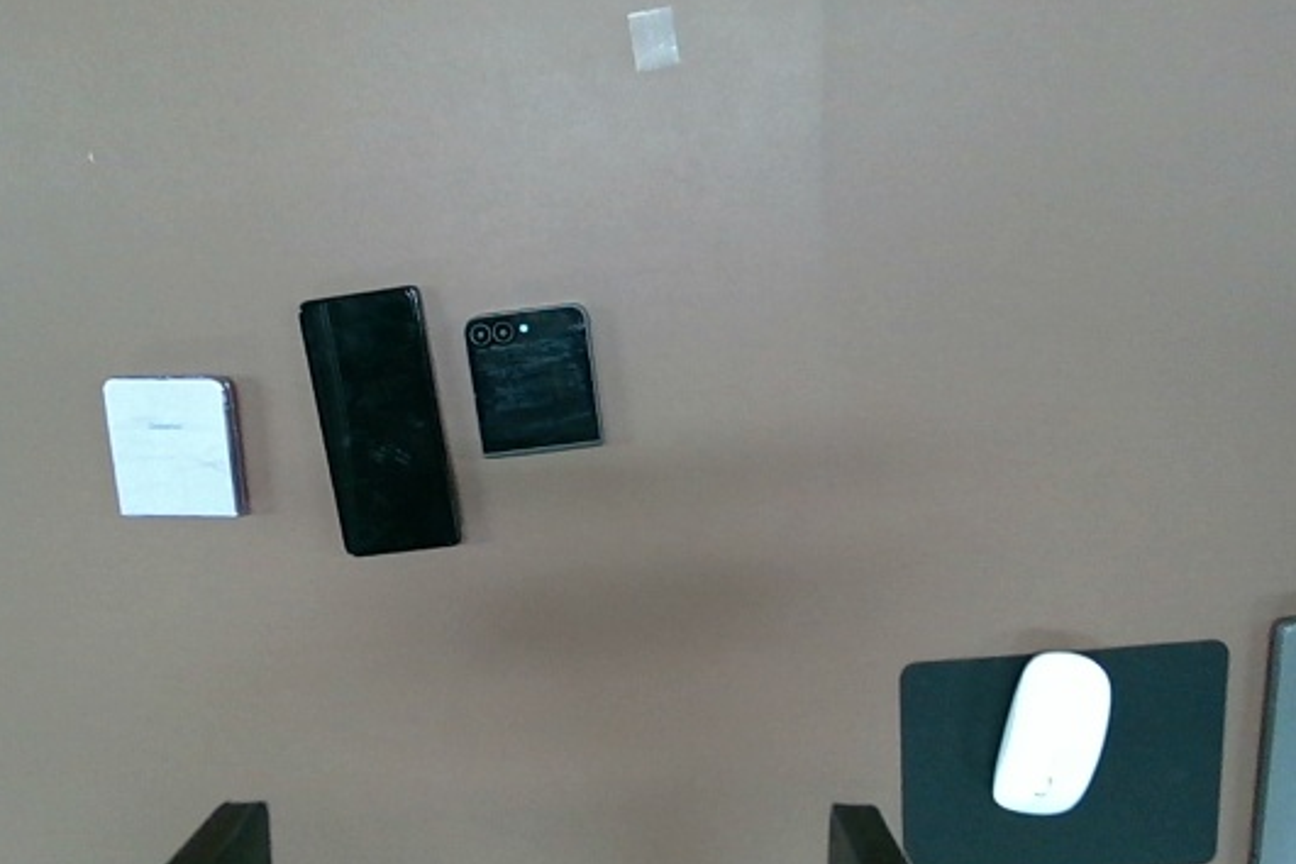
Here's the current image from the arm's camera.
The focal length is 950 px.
> How wide should I open the fingers to get around the slim black phone seen at 367,347?
7.1 cm
> How much is the width of the small black phone seen at 530,355?
7.3 cm
> Work out how long the slim black phone seen at 367,347 is.
15.7 cm
> Camera-to-small black phone seen at 530,355 range?
55.8 cm
